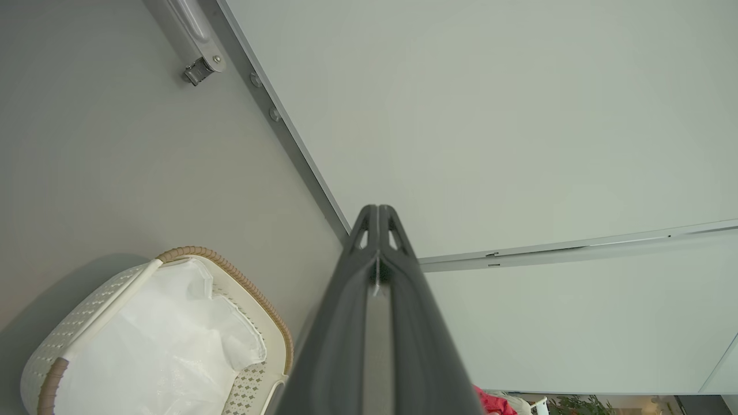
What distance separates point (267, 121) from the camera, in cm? 74.3cm
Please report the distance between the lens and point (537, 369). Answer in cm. 118.2cm
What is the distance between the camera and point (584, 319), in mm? 933mm
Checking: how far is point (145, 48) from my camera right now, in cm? 47.8cm
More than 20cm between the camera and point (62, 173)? yes
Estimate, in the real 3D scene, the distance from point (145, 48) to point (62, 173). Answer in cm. 26.7cm
